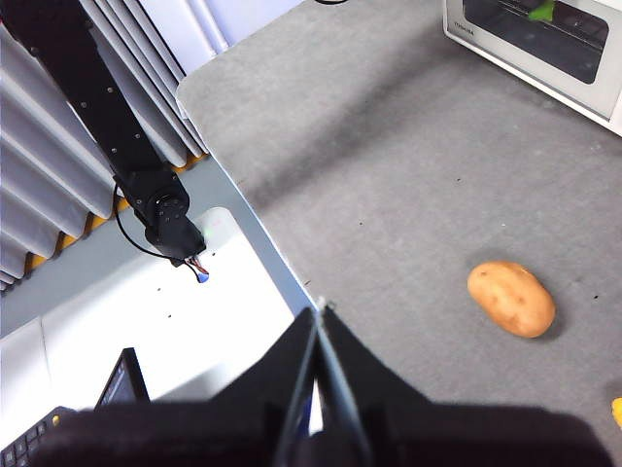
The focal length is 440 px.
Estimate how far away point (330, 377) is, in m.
0.098
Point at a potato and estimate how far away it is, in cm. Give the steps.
Location: (515, 301)
Endpoints: (491, 318), (533, 275)
Span in pixels = sqrt((533 - 491)^2 + (318 - 275)^2) = 60 px
True span ≈ 6.1 cm
Distance = focal length * true span / span in pixels = 440 * 6.1 / 60 = 44.7 cm
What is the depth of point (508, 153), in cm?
59.4
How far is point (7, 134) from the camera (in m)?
1.388
